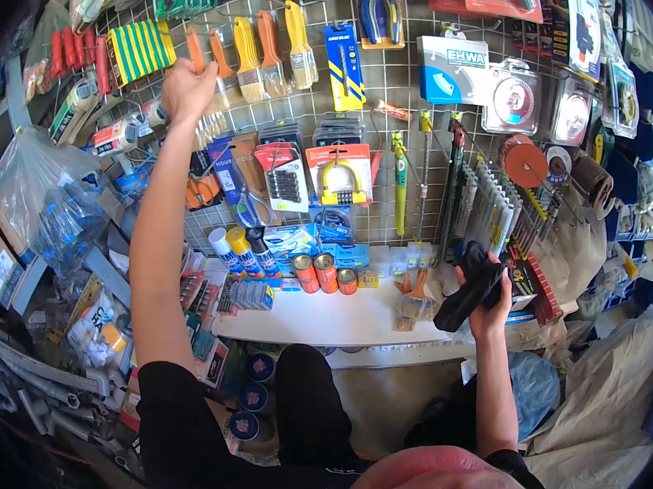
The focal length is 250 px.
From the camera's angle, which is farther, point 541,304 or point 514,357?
point 514,357

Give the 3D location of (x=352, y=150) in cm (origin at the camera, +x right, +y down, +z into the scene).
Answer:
(4.5, -16.2, 41.2)

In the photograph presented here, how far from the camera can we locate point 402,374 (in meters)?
0.887

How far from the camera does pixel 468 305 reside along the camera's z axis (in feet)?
1.368

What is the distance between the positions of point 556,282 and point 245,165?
88.0 centimetres

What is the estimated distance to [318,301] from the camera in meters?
0.746

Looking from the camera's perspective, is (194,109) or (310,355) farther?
(310,355)

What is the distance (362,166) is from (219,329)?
63.7 centimetres

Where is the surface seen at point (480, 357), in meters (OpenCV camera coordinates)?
(0.282, 0.213, 0.370)

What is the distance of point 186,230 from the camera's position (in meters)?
0.827

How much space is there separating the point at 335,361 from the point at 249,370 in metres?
0.339

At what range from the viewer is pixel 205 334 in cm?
64.9

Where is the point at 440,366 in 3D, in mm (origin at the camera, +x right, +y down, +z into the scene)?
(459, 503, 868)

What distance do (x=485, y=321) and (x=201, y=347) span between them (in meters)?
0.699

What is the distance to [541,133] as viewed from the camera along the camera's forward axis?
1.291 feet

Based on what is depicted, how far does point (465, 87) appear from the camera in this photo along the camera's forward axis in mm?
347

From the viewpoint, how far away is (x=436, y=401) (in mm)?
748

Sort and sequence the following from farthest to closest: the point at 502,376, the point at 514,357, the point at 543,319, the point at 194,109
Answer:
1. the point at 514,357
2. the point at 543,319
3. the point at 502,376
4. the point at 194,109

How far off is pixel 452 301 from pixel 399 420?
0.603 m

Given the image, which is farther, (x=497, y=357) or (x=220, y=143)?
(x=220, y=143)

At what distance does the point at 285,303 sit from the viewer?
2.489 ft

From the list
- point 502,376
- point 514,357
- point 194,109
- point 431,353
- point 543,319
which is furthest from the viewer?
point 431,353

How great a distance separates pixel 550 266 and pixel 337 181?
2.090ft
